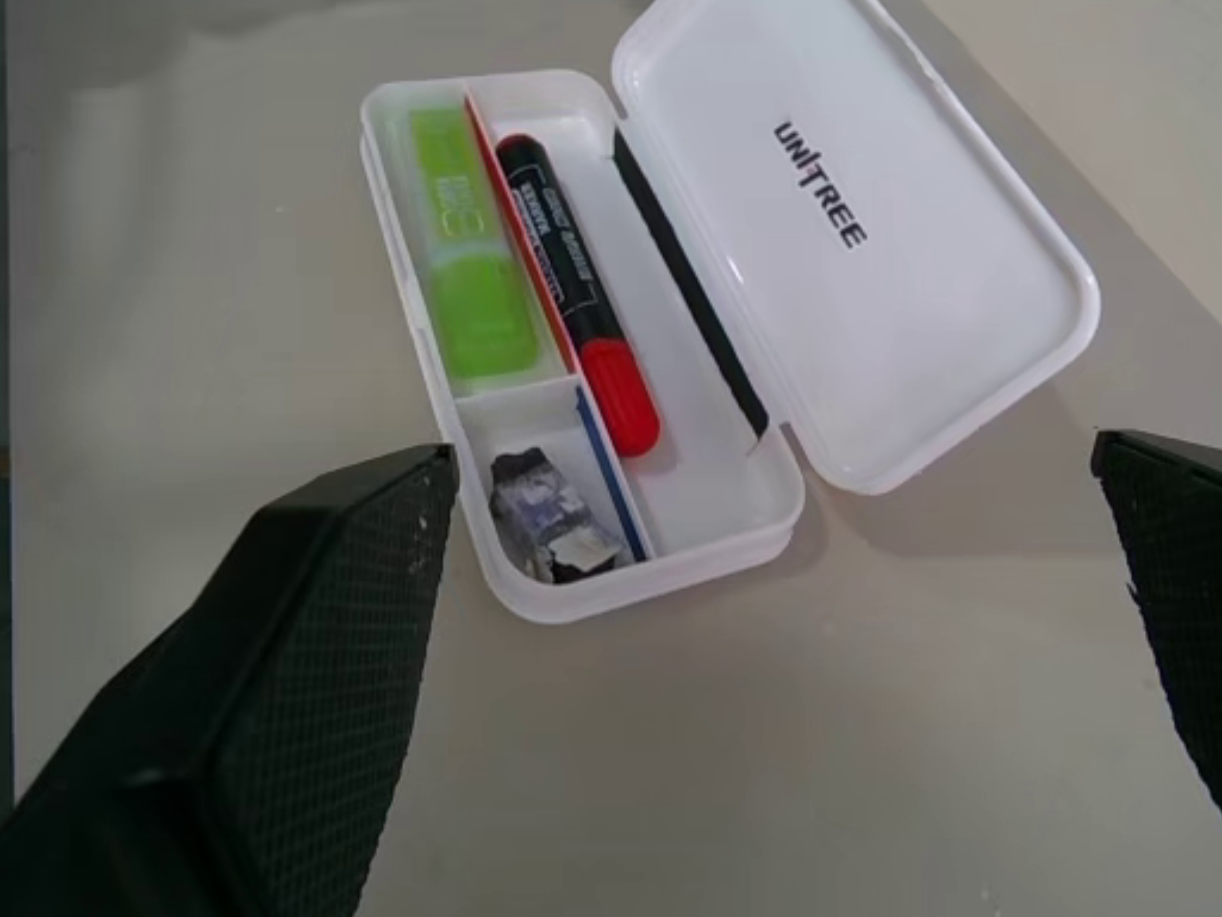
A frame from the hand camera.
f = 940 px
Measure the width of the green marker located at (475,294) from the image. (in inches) about 0.9 in
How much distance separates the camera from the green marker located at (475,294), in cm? about 27.7 cm
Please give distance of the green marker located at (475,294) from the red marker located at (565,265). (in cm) about 2.8 cm
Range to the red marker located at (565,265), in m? about 0.285 m
